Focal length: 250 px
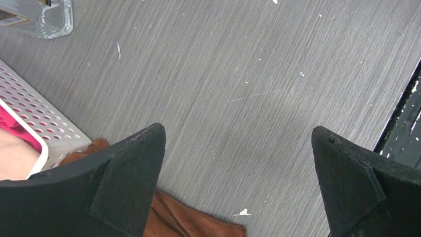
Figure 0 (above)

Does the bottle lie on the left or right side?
left
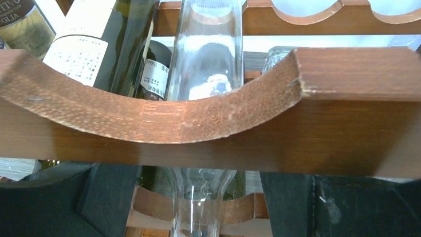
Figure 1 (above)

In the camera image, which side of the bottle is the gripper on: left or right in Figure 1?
right
